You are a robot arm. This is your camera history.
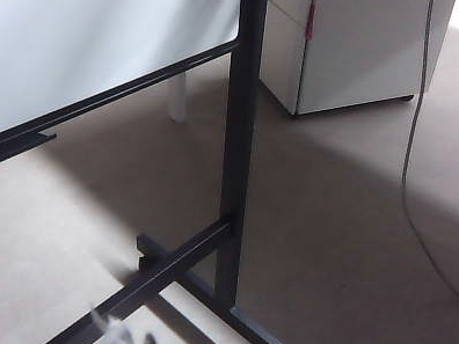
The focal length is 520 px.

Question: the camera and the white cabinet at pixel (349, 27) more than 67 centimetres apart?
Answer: Yes.

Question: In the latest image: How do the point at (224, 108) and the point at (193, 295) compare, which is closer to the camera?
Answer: The point at (193, 295).

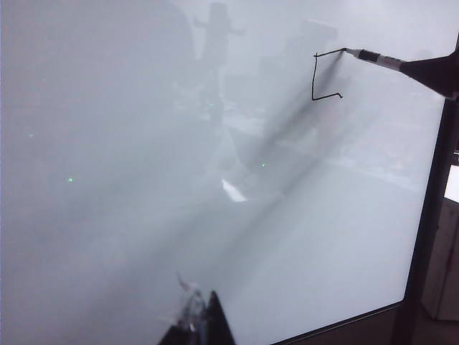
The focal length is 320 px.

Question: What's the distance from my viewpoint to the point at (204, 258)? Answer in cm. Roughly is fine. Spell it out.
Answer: Forty-nine centimetres.

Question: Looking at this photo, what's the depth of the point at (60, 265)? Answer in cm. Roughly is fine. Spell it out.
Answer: Forty centimetres.

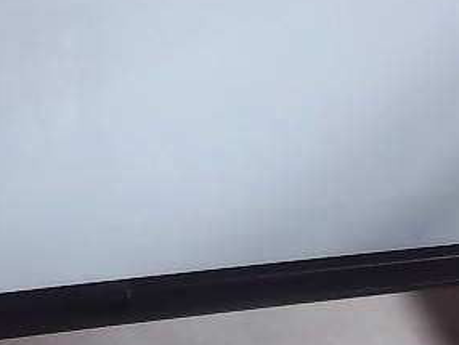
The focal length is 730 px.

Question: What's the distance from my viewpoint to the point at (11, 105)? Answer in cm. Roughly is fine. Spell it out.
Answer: Thirty-nine centimetres.

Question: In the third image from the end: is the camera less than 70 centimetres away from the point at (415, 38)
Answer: No.

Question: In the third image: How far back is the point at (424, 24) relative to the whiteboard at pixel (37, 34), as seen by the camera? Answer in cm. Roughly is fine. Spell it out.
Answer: Six centimetres.

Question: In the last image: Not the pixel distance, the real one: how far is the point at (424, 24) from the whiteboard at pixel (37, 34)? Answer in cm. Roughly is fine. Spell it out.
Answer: Twenty-two centimetres.

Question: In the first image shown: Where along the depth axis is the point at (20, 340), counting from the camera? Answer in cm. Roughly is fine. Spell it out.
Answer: One hundred twelve centimetres.

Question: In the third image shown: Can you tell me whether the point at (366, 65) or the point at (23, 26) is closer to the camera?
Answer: The point at (23, 26).

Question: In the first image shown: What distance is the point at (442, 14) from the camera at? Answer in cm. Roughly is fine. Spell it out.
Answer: One hundred seventy-four centimetres.

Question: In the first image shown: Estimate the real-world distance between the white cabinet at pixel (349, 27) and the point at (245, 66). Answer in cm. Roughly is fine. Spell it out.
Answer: Ninety-six centimetres.

